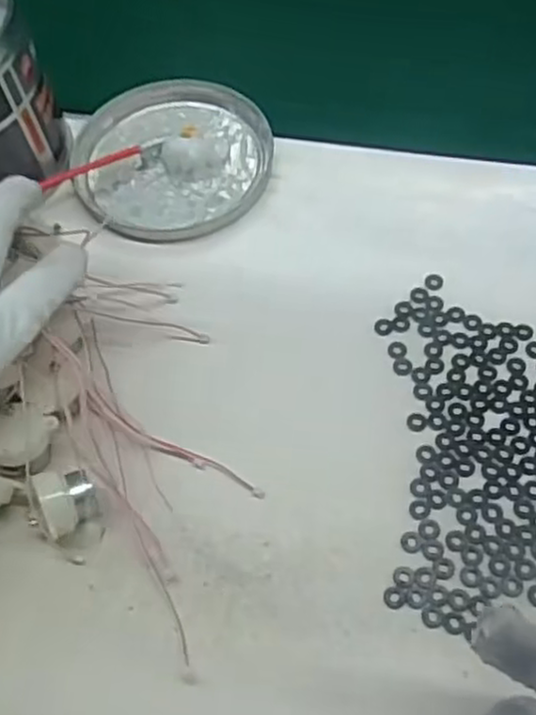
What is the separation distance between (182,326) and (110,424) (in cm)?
7.6

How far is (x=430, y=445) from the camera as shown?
366mm

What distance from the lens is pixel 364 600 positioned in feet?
1.078

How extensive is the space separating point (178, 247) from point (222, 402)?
115 mm

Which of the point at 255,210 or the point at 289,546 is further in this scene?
the point at 255,210

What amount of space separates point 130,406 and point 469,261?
0.216m

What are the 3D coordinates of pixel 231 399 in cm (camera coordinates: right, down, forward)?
(-1.9, 2.4, 39.2)

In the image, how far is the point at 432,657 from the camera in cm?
30.9

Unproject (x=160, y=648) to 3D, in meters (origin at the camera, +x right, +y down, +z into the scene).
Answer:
(-0.050, 0.136, 0.325)

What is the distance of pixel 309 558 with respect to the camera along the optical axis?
1.123 feet

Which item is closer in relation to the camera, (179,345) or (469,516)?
(469,516)

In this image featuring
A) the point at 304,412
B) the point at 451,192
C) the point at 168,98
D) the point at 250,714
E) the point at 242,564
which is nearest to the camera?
the point at 250,714

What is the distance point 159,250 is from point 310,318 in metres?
0.108

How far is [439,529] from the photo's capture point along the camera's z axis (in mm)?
342

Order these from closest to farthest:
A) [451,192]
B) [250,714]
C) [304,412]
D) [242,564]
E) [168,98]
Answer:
[250,714] < [242,564] < [304,412] < [451,192] < [168,98]

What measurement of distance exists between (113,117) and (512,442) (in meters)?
0.347

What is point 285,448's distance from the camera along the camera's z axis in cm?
37.3

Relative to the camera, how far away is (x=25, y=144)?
45.3 centimetres

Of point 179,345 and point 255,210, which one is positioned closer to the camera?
point 179,345

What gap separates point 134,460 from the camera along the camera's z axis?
0.368m

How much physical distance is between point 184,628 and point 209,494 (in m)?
0.067

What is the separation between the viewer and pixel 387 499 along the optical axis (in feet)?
1.157

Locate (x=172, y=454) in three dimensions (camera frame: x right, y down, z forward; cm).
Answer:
(-4.9, 5.2, 37.2)
